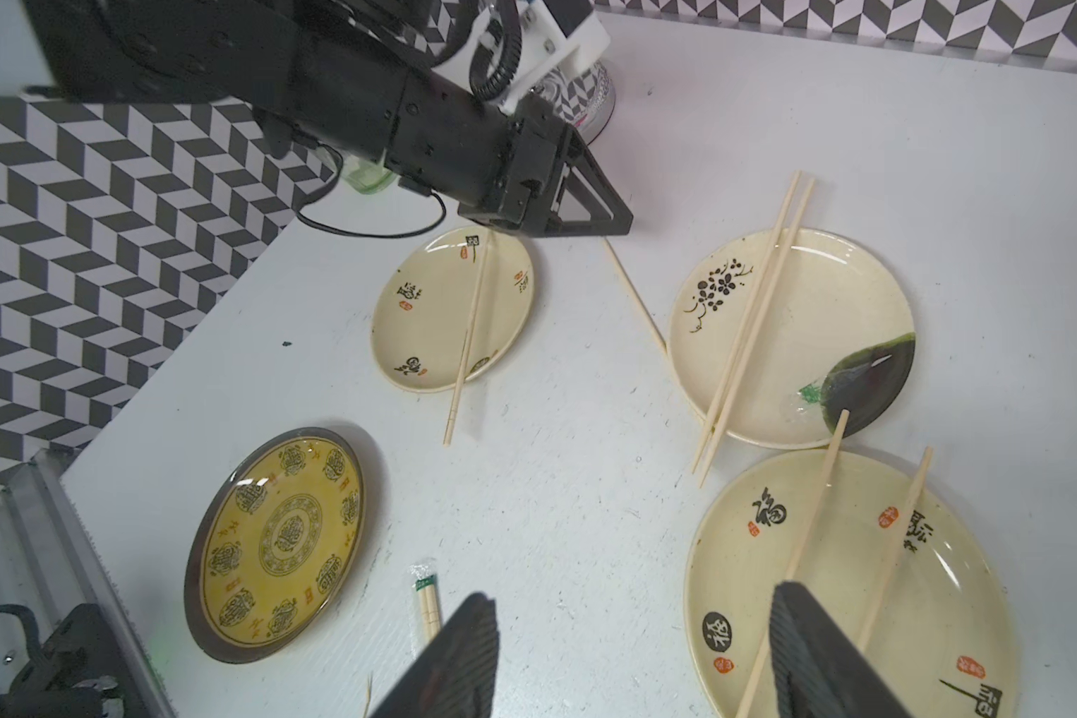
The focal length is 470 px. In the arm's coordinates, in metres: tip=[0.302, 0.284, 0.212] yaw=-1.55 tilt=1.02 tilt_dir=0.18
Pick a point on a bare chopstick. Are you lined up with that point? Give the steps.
Bare chopstick: at (829, 461)
Where the gripper would land if it went straight down: (689, 636)
Error right in the picture ≈ 0.088 m
Error up in the picture ≈ 0.083 m
Picture right, in the arm's axes = (cos(yaw), sin(yaw)) = (cos(-1.55), sin(-1.55)) = (0.021, -1.000)
Picture up, in the arm's axes = (-sin(yaw), cos(yaw)) = (1.000, 0.021)
Move = error right · picture right + error up · picture up = 0.088 · (0.021, -1.000) + 0.083 · (1.000, 0.021) = (0.085, -0.086) m
New position = tip + move = (0.302, 0.284) + (0.085, -0.086) = (0.387, 0.198) m
Length of the move = √(0.085² + (-0.086)²) = 0.121 m
Lined up (within 0.02 m)? 0.121 ≥ 0.02, so no
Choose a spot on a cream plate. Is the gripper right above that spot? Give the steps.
Cream plate: at (420, 317)
Where the gripper would land if it went straight down: (689, 636)
Error right in the picture ≈ -0.217 m
Error up in the picture ≈ 0.228 m
Picture right, in the arm's axes = (cos(yaw), sin(yaw)) = (cos(-1.55), sin(-1.55)) = (0.021, -1.000)
Picture up, in the arm's axes = (-sin(yaw), cos(yaw)) = (1.000, 0.021)
Move = error right · picture right + error up · picture up = -0.217 · (0.021, -1.000) + 0.228 · (1.000, 0.021) = (0.223, 0.222) m
New position = tip + move = (0.302, 0.284) + (0.223, 0.222) = (0.525, 0.506) m
Length of the move = √(0.223² + 0.222²) = 0.315 m
Lined up (within 0.02 m)? 0.315 ≥ 0.02, so no
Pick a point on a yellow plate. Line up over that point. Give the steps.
Yellow plate: at (274, 546)
Where the gripper would land if it went straight down: (689, 636)
Error right in the picture ≈ -0.313 m
Error up in the picture ≈ 0.054 m
Picture right, in the arm's axes = (cos(yaw), sin(yaw)) = (cos(-1.55), sin(-1.55)) = (0.021, -1.000)
Picture up, in the arm's axes = (-sin(yaw), cos(yaw)) = (1.000, 0.021)
Move = error right · picture right + error up · picture up = -0.313 · (0.021, -1.000) + 0.054 · (1.000, 0.021) = (0.047, 0.314) m
New position = tip + move = (0.302, 0.284) + (0.047, 0.314) = (0.349, 0.598) m
Length of the move = √(0.047² + 0.314²) = 0.317 m
Lined up already (within 0.02 m)? 0.317 ≥ 0.02, so no
